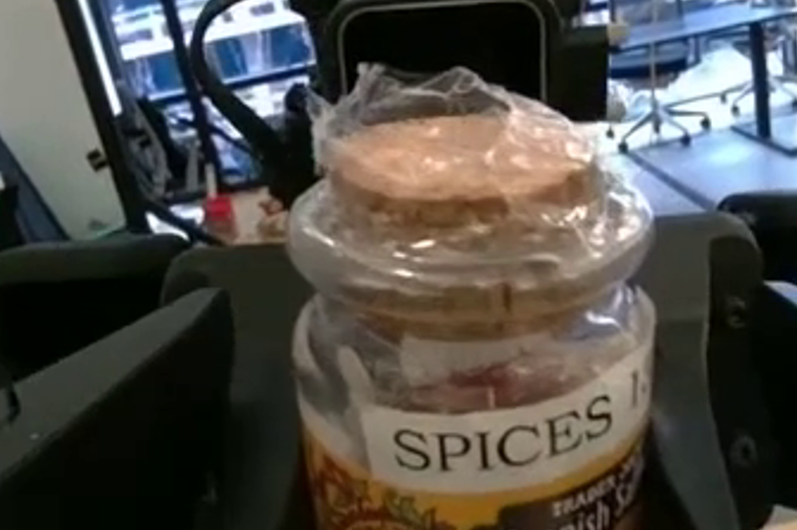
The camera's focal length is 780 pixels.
What is the fingertip distance to the jar located at column 477, row 395? Use a full sentence. The jar located at column 477, row 395 is located 1.4 inches from the end effector's fingertips.
